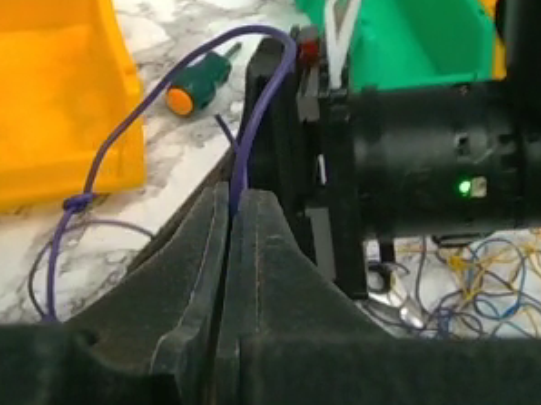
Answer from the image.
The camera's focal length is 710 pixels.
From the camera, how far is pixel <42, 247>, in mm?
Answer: 468mm
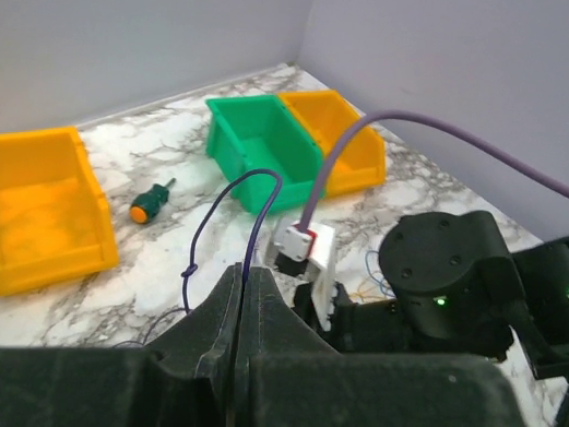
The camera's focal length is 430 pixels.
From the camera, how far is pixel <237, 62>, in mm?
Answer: 821mm
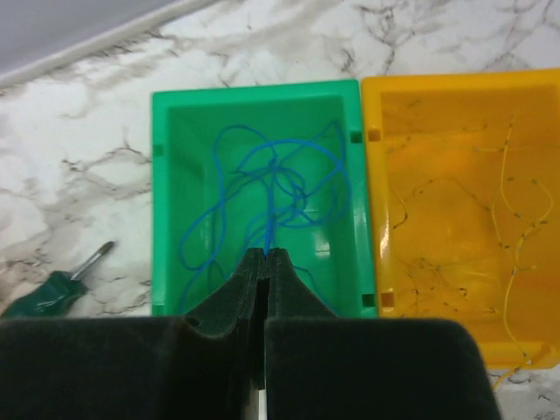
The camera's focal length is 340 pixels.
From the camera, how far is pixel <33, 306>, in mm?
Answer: 239mm
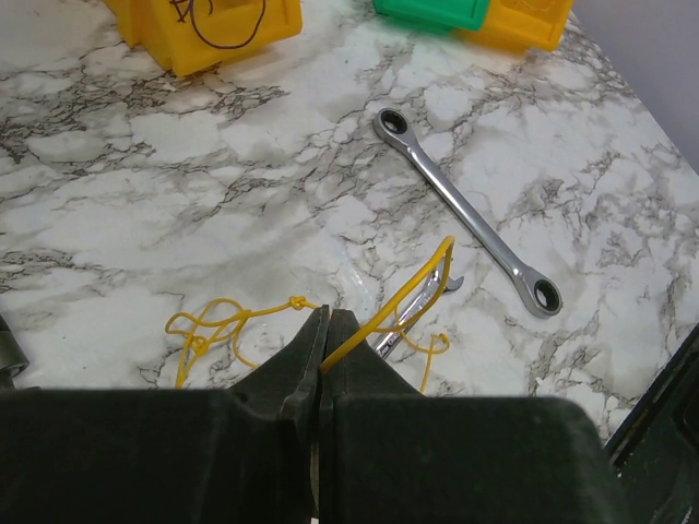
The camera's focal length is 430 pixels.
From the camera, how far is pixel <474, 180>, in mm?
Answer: 403mm
